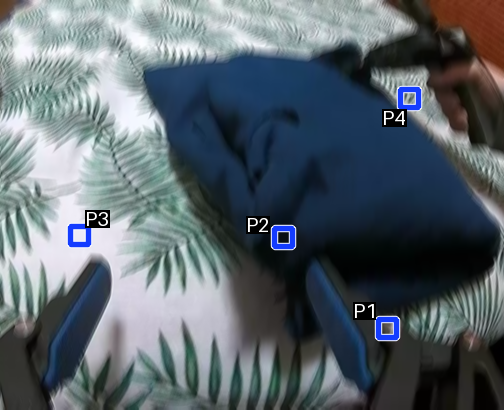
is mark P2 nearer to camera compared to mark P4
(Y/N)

Y

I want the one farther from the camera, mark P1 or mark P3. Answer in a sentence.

Measured from the camera, the farther of mark P1 and mark P3 is mark P3.

